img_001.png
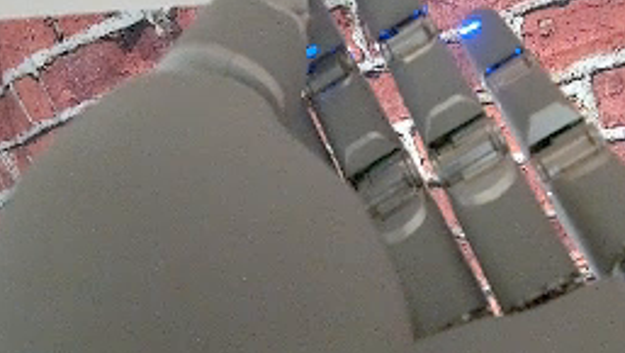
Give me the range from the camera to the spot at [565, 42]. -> About 0.488 m.
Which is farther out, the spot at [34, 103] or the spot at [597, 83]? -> The spot at [34, 103].
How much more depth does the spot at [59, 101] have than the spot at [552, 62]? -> About 0.228 m.
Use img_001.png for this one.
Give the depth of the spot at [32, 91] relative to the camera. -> About 0.750 m.
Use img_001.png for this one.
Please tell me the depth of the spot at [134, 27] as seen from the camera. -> About 0.664 m.
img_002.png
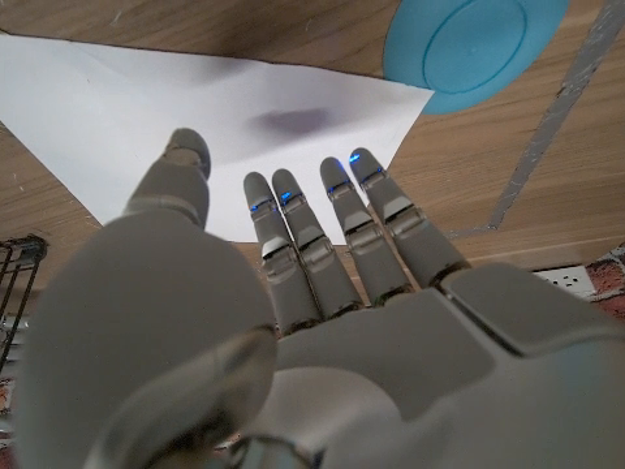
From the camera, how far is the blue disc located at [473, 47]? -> About 0.172 m.
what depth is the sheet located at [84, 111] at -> About 0.195 m.
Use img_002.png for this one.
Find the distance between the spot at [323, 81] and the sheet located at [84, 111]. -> About 0.161 m.
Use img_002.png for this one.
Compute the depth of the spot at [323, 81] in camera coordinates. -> About 0.188 m.
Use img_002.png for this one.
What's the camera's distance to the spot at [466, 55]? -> About 0.175 m.
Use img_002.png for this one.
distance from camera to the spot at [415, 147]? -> About 0.242 m.
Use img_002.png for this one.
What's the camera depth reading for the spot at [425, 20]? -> About 0.159 m.
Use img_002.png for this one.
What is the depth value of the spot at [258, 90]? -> About 0.191 m.
